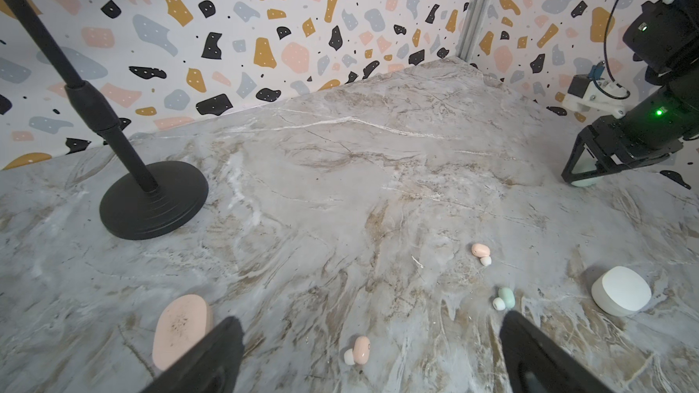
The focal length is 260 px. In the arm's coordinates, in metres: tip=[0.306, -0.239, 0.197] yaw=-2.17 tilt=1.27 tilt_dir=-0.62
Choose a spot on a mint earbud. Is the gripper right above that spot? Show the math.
Mint earbud: at (504, 297)
Spot straight below the gripper: below the image
Gap right in the image ≈ 0.164 m
Gap up in the image ≈ 0.091 m
Image right, in the arm's axes = (cos(yaw), sin(yaw)) = (cos(-2.17), sin(-2.17)) = (-0.564, -0.826)
Image up, in the arm's axes = (-sin(yaw), cos(yaw)) = (0.826, -0.564)
Move = gap right × image right + gap up × image up = 0.164 × (-0.564, -0.826) + 0.091 × (0.826, -0.564) = (-0.017, -0.187) m
New position = tip + move = (0.306, -0.239) + (-0.017, -0.187) = (0.289, -0.426) m
Length of the move = √((-0.017)² + (-0.187)²) = 0.188 m
Lined up (within 0.02 m)? 0.188 ≥ 0.02, so no
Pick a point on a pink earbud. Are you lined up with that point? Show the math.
Pink earbud: at (360, 349)
Spot straight below the gripper: below the image
Gap right in the image ≈ 0.006 m
Gap up in the image ≈ 0.043 m
Image right, in the arm's axes = (cos(yaw), sin(yaw)) = (cos(-2.17), sin(-2.17)) = (-0.564, -0.826)
Image up, in the arm's axes = (-sin(yaw), cos(yaw)) = (0.826, -0.564)
Move = gap right × image right + gap up × image up = 0.006 × (-0.564, -0.826) + 0.043 × (0.826, -0.564) = (0.032, -0.029) m
New position = tip + move = (0.306, -0.239) + (0.032, -0.029) = (0.338, -0.268) m
Length of the move = √(0.032² + (-0.029)²) = 0.043 m
Lined up (within 0.02 m)? 0.043 ≥ 0.02, so no
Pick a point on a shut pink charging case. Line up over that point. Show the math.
Shut pink charging case: at (181, 330)
Spot straight below the gripper: below the image
Gap right in the image ≈ -0.153 m
Gap up in the image ≈ 0.050 m
Image right, in the arm's axes = (cos(yaw), sin(yaw)) = (cos(-2.17), sin(-2.17)) = (-0.564, -0.826)
Image up, in the arm's axes = (-sin(yaw), cos(yaw)) = (0.826, -0.564)
Move = gap right × image right + gap up × image up = -0.153 × (-0.564, -0.826) + 0.050 × (0.826, -0.564) = (0.128, 0.098) m
New position = tip + move = (0.306, -0.239) + (0.128, 0.098) = (0.434, -0.141) m
Length of the move = √(0.128² + 0.098²) = 0.161 m
Lined up before the move (within 0.02 m)? 0.161 ≥ 0.02, so no
